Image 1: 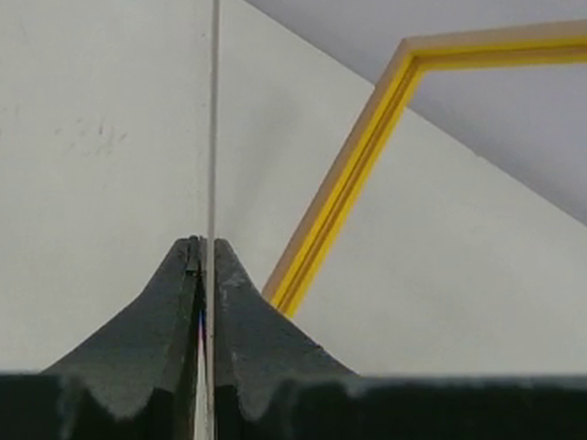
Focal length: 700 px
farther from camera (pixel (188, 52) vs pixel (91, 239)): pixel (188, 52)
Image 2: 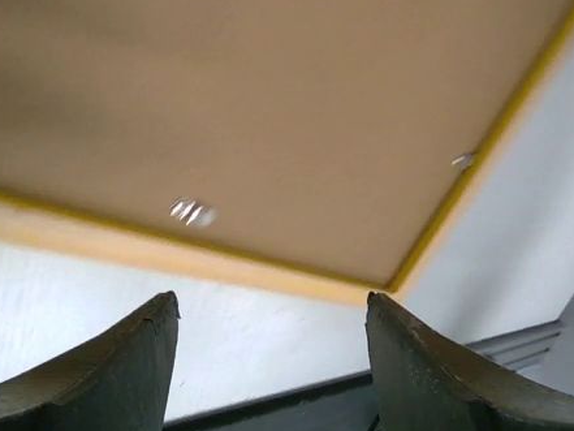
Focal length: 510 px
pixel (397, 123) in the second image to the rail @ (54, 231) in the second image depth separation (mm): 87
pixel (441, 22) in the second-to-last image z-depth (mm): 703
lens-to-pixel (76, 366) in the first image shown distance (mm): 81
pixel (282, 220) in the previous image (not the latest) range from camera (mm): 648
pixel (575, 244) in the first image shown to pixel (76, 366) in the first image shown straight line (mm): 918
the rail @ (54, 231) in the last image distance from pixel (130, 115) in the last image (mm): 56
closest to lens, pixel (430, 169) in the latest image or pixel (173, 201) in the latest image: pixel (173, 201) in the latest image
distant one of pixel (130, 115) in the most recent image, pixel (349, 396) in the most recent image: pixel (349, 396) in the most recent image
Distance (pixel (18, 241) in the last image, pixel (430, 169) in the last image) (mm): 241
